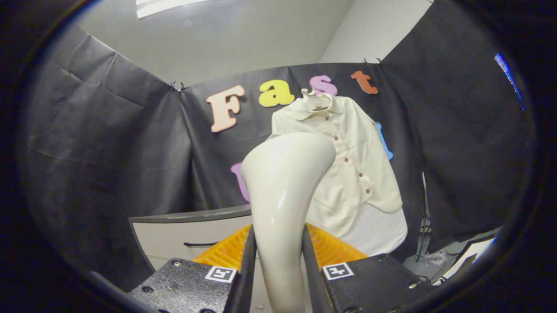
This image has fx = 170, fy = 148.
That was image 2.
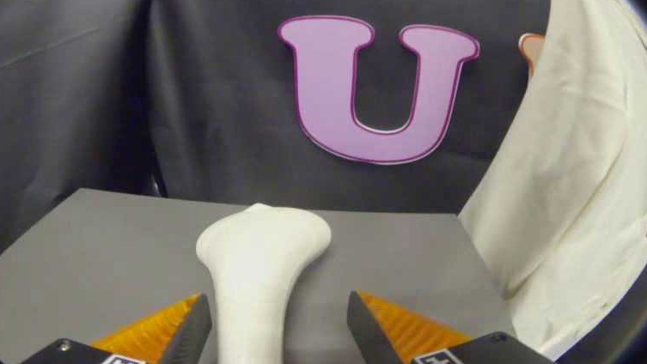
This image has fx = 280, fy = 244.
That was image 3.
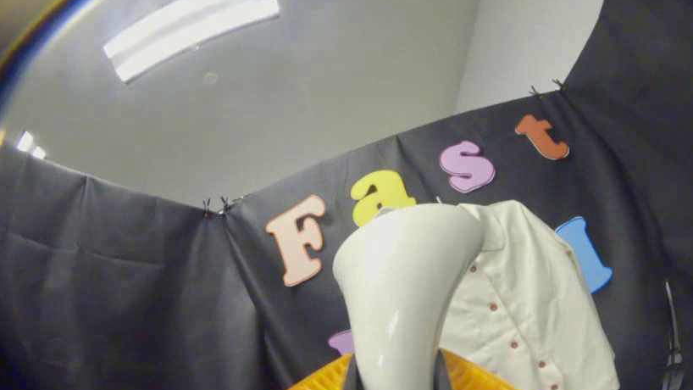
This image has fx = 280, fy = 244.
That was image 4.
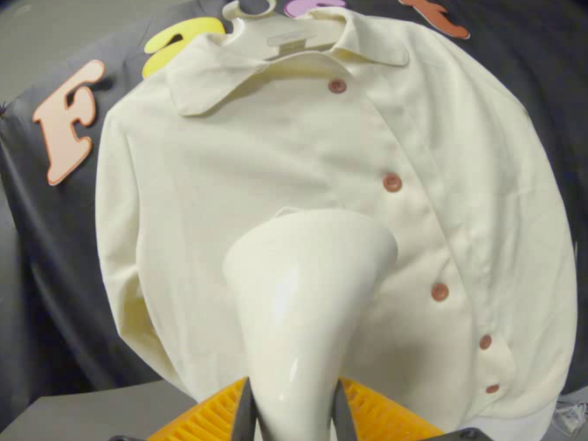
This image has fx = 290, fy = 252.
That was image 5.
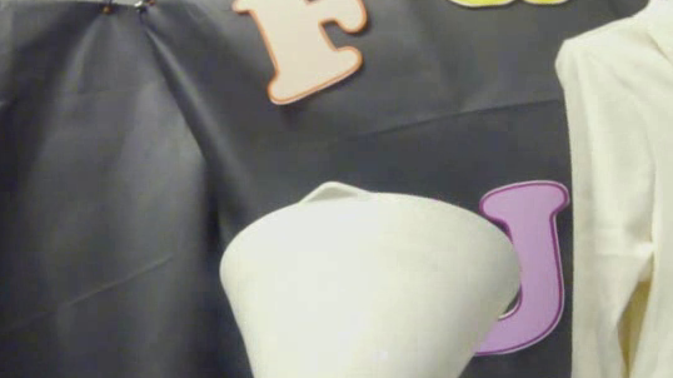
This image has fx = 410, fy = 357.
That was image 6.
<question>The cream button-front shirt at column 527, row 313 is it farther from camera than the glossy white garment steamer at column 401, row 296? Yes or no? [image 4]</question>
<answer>yes</answer>
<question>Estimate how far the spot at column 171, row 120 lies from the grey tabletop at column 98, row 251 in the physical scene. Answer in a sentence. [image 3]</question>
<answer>It comes to 37.3 cm.</answer>
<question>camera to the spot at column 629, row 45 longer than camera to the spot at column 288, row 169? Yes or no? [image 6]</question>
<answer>no</answer>
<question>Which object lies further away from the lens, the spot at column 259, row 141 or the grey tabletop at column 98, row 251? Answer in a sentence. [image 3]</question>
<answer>The more distant is the spot at column 259, row 141.</answer>
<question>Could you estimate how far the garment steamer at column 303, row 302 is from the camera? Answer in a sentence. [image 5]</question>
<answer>The camera is 12.2 cm from the garment steamer at column 303, row 302.</answer>
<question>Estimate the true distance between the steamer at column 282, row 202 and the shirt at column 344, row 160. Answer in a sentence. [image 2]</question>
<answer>That's roughly 45.9 cm.</answer>
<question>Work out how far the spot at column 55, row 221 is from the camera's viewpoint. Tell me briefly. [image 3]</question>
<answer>Roughly 24.0 cm.</answer>
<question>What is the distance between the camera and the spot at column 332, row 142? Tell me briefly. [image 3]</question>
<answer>53.2 cm from the camera.</answer>
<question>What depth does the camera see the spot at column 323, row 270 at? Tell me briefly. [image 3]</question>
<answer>About 24.3 cm from the camera.</answer>
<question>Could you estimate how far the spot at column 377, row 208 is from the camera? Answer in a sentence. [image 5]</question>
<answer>It's about 20.1 cm away.</answer>
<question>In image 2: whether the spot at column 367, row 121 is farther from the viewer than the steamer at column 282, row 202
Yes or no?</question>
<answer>yes</answer>
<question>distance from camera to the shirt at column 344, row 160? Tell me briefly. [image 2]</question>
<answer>Roughly 52.9 cm from the viewpoint.</answer>
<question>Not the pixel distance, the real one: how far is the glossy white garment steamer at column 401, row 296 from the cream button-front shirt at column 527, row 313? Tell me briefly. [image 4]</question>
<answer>Roughly 42.0 cm in a straight line.</answer>
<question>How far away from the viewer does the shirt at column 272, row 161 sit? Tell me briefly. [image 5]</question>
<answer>About 21.0 cm from the camera.</answer>
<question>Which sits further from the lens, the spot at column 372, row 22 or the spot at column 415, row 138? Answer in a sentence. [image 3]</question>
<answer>That's the spot at column 415, row 138.</answer>
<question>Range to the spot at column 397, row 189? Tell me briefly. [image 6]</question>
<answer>Roughly 62.7 cm from the viewpoint.</answer>
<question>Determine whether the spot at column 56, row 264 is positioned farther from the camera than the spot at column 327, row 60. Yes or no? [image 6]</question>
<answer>no</answer>
